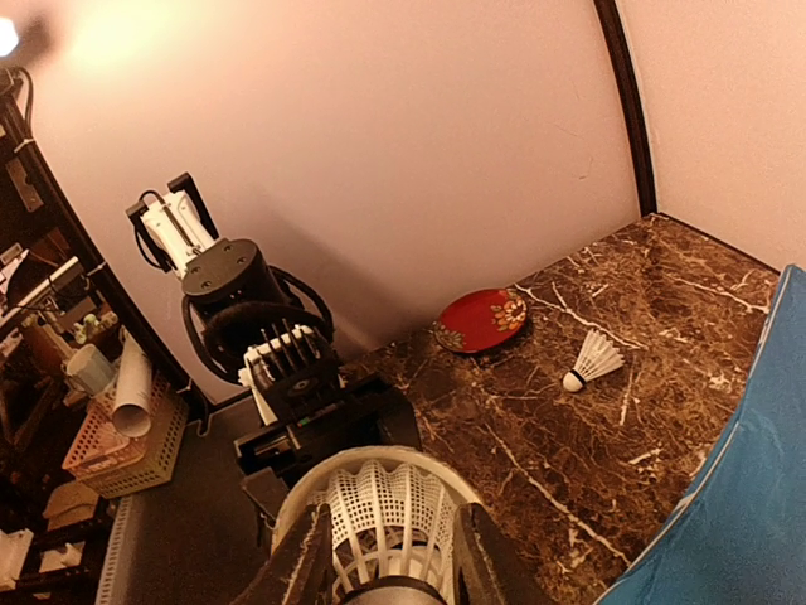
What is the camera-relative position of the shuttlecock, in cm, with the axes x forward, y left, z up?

[49.6, -26.2, -6.9]

